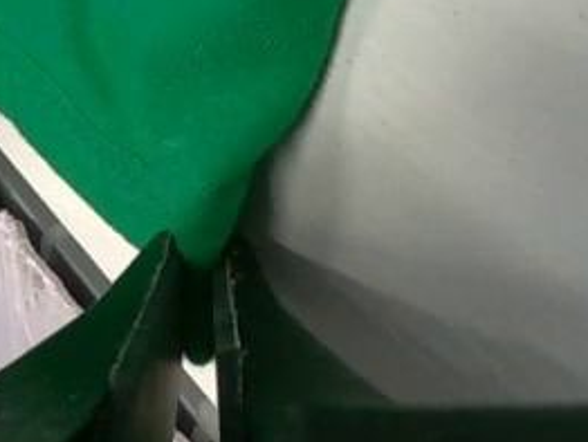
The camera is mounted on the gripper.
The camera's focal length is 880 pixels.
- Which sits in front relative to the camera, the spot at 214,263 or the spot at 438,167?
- the spot at 438,167
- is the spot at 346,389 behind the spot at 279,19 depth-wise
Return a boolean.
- false
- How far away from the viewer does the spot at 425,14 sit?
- 9.7 cm
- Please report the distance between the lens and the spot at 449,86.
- 9.9 cm
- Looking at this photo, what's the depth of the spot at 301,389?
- 8.6 cm
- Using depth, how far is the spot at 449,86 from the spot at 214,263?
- 5.6 cm
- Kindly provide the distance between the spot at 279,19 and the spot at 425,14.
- 2.1 cm
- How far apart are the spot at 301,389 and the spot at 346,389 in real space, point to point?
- 0.4 cm
